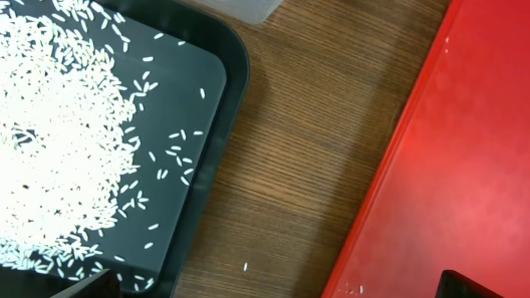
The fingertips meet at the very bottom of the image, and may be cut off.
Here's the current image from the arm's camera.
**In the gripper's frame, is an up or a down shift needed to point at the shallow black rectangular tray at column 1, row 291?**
down

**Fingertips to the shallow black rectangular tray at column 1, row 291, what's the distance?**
18.9 cm

